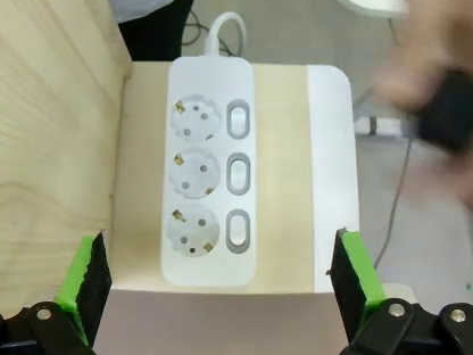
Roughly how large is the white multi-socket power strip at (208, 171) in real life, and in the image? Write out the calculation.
Real size ≈ 17.4 cm
Edges: (208, 56), (208, 286)
Size in pixels = 286 - 56 = 230 px
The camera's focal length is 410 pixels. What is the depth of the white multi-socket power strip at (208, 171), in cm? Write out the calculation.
Distance from the camera = focal length × real size / size in pixels = 410 × 17.4 / 230 = 31.0 cm
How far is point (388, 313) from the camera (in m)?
0.089
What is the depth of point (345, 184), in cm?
33.5
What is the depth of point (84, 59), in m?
0.242
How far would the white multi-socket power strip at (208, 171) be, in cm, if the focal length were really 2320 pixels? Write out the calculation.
Distance from the camera = focal length × real size / size in pixels = 2320 × 17.4 / 230 = 175.5 cm
